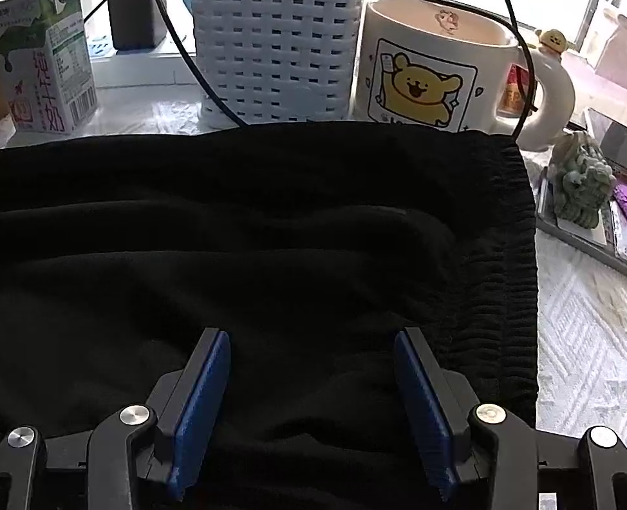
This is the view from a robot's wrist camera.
shallower of the point at x=597, y=437 and the point at x=184, y=98 = The point at x=597, y=437
range to the point at x=586, y=74 = 1.372 metres
the point at x=516, y=194 depth estimate = 0.159 metres
